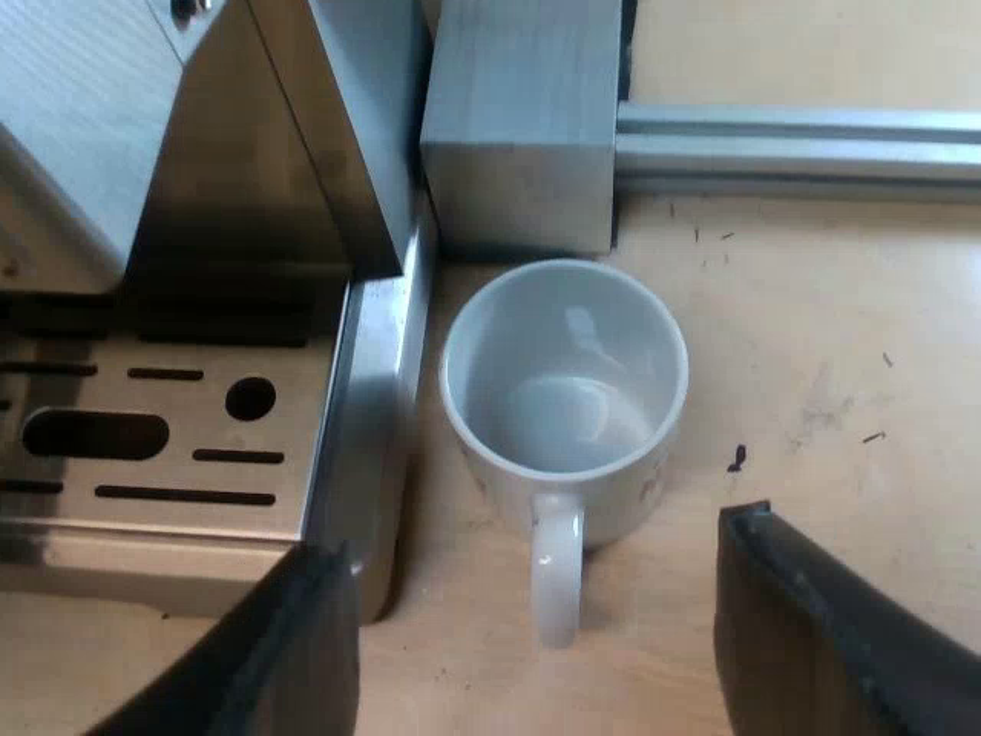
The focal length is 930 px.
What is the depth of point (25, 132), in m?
0.149
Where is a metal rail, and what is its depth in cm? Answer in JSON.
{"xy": [796, 146], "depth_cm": 42.2}
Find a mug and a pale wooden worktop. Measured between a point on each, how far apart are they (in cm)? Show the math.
Mug: pixel (563, 399), depth ≈ 40.3 cm
Pale wooden worktop: pixel (828, 368), depth ≈ 40.8 cm
Difference in the image plane ≈ 11.6 cm
Depth difference = 40.8 − 40.3 = 0.5 cm
Distance = √(difference in the image plane² + depth difference²) = √(11.6² + 0.5²) = 11.6 cm
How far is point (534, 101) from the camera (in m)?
0.380
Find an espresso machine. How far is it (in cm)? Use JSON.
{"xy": [276, 169], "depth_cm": 32.4}
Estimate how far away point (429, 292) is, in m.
0.440
